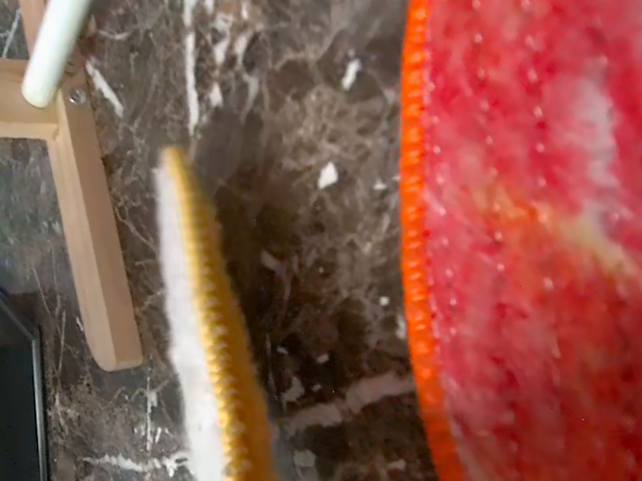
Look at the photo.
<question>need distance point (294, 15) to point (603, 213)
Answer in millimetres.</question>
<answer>Straight line: 86 millimetres.</answer>
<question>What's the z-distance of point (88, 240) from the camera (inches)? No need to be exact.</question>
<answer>Somewhere near 9 inches.</answer>
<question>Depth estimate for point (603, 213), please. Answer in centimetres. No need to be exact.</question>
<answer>Its depth is about 9 centimetres.</answer>
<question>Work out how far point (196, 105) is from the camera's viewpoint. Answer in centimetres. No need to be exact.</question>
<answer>I'd estimate 18 centimetres.</answer>
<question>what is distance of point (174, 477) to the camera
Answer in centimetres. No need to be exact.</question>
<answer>21 centimetres, roughly.</answer>
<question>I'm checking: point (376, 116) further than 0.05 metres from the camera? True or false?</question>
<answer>True.</answer>
